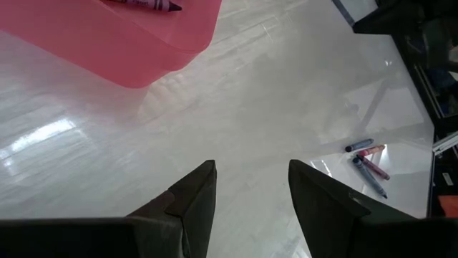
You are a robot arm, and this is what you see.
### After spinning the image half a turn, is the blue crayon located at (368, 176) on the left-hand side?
Yes

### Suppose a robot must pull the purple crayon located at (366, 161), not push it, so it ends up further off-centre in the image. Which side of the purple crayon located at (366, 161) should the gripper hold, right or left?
Right

